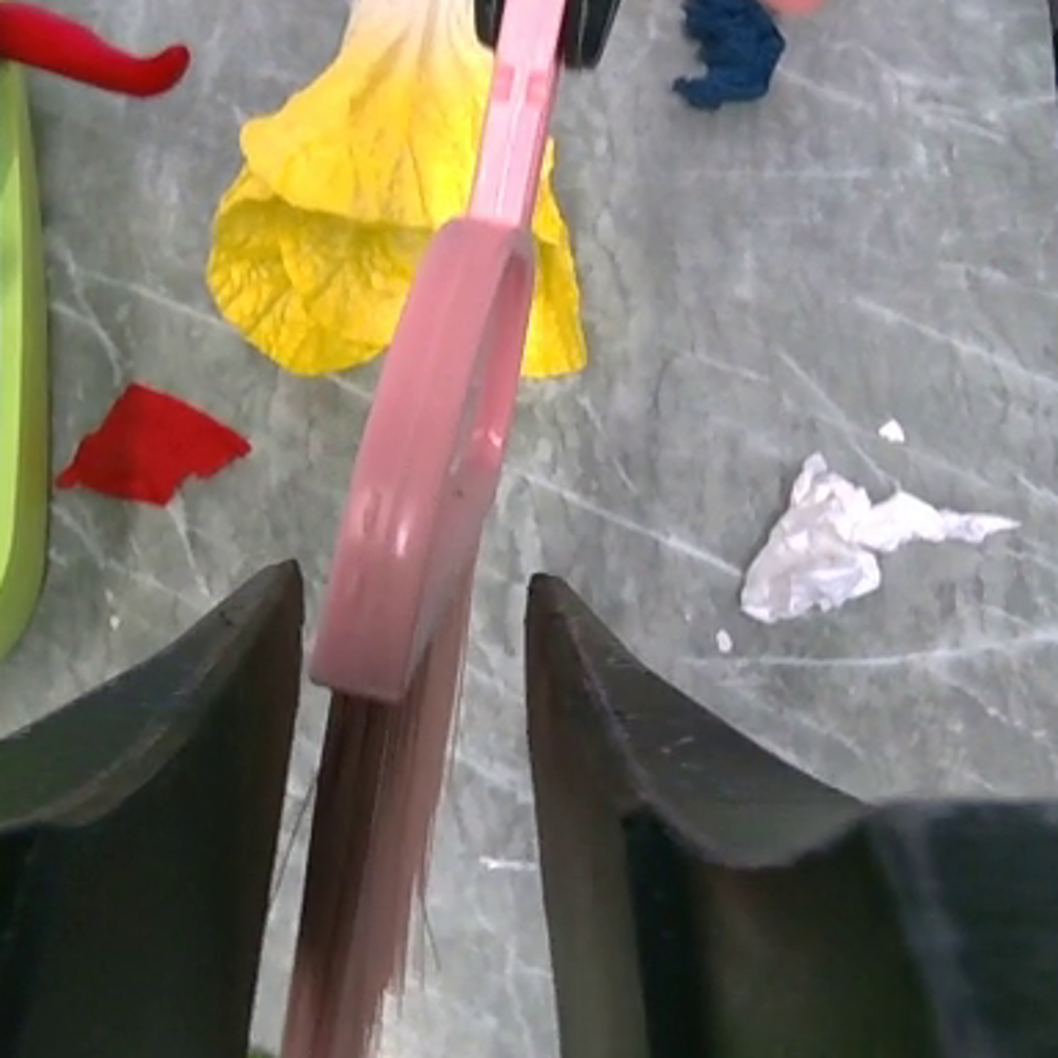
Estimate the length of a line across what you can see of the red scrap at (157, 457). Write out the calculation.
Actual size: about 4.5 cm
Edges: (129, 500), (192, 406)
Size in pixels = sqrt((192 - 129)^2 + (500 - 406)^2) = 113 px
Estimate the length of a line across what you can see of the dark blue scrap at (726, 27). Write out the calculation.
Actual size: about 3.8 cm
Edges: (687, 29), (775, 25)
Size in pixels = sqrt((775 - 687)^2 + (29 - 25)^2) = 88 px
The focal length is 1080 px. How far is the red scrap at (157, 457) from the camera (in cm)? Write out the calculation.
Depth = focal length * actual size / size in pixels = 1080 * 4.5 / 113 = 43.0 cm
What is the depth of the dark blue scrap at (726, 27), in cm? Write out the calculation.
Depth = focal length * actual size / size in pixels = 1080 * 3.8 / 88 = 46.6 cm
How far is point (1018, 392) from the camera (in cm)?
41.6
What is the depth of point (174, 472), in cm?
42.5
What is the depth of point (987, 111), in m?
0.46
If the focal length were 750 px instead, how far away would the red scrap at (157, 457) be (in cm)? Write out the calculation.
Depth = focal length * actual size / size in pixels = 750 * 4.5 / 113 = 29.9 cm
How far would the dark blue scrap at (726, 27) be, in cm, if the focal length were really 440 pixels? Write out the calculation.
Depth = focal length * actual size / size in pixels = 440 * 3.8 / 88 = 19.0 cm
